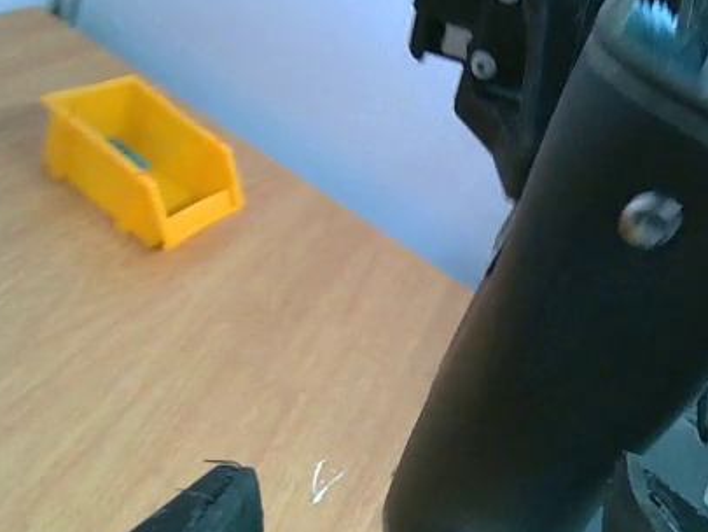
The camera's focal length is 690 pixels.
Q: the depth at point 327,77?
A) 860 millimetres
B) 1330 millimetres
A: A)
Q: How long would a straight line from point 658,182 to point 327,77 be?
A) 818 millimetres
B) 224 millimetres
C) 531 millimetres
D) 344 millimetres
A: A)
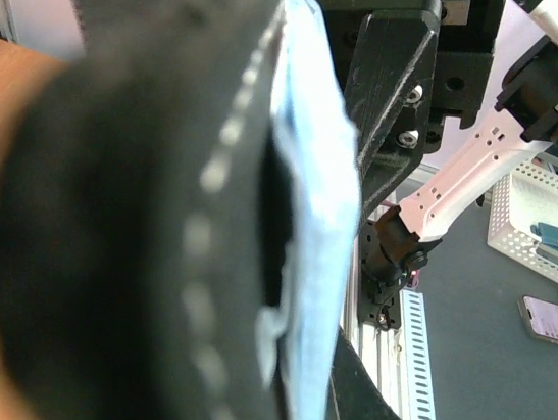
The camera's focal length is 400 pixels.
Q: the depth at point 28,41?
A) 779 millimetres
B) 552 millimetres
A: A)
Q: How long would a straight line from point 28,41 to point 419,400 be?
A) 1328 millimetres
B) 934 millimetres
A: B)
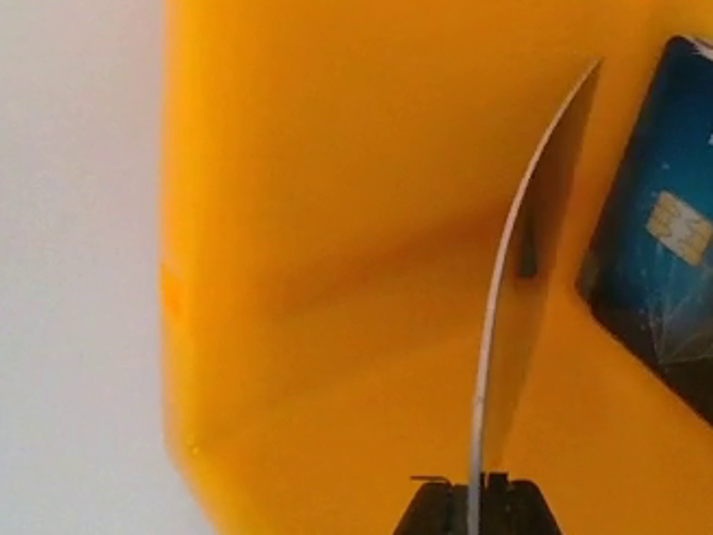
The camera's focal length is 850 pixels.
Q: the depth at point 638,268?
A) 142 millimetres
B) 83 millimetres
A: A)
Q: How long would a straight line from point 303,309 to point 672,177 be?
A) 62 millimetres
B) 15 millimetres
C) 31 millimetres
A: A)
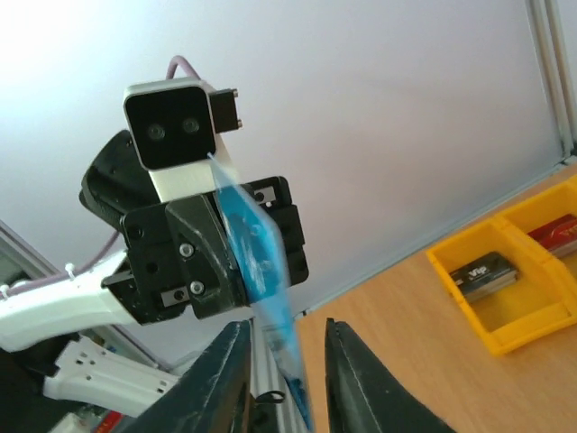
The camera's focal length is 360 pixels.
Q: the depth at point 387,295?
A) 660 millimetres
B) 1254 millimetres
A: A)
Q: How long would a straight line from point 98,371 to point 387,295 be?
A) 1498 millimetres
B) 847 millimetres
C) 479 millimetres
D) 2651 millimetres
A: C)
